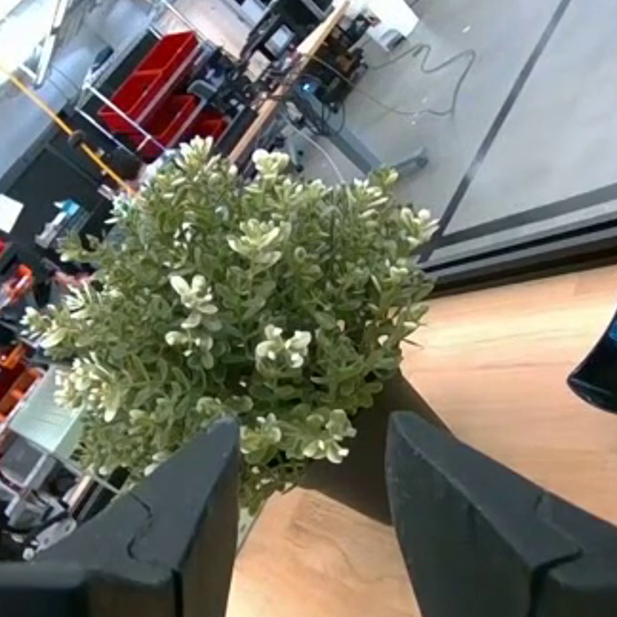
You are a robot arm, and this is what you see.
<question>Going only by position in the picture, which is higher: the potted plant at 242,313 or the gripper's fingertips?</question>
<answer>The potted plant at 242,313 is higher in the picture.</answer>
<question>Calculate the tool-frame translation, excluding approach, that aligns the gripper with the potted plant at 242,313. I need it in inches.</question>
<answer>Go 0.5 inches to the left and 1.0 inches down.</answer>
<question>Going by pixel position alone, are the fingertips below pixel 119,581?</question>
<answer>No.</answer>
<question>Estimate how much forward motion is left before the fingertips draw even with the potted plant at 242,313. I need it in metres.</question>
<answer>0.139 metres along the approach axis.</answer>
